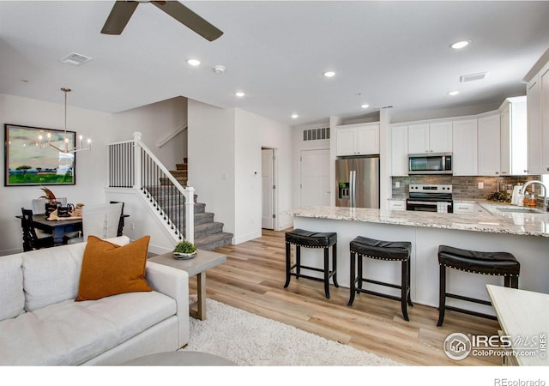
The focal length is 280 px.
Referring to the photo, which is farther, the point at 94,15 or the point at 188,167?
the point at 188,167

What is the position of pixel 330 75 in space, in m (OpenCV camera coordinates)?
(0.74, -1.56, 3.65)

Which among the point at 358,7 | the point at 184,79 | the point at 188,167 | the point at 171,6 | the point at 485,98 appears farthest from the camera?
the point at 188,167

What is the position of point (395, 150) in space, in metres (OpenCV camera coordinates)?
(2.46, -0.87, 5.62)

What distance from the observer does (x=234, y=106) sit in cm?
526

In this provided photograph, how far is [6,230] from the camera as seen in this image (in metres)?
4.52

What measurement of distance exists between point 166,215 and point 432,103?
5.15m

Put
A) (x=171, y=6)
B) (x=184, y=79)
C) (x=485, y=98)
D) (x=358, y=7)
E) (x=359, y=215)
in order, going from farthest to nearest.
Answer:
(x=485, y=98), (x=184, y=79), (x=359, y=215), (x=358, y=7), (x=171, y=6)

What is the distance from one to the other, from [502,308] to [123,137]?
6.73 metres

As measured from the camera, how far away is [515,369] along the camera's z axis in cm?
81

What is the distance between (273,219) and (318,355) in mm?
4873

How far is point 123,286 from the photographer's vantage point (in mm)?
2027

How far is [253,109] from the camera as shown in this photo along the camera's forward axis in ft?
17.9

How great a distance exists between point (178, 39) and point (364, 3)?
1.74 metres

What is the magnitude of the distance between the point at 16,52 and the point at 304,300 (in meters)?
4.08

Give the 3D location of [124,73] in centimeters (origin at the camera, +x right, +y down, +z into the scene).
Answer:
(-194, -155, 357)

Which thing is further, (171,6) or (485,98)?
(485,98)

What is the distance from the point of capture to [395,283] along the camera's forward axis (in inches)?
117

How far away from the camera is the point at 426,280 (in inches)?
110

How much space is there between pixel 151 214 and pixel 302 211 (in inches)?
109

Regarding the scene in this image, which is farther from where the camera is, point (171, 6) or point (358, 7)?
point (358, 7)

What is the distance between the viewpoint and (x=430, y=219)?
274 cm

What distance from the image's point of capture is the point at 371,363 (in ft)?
6.32
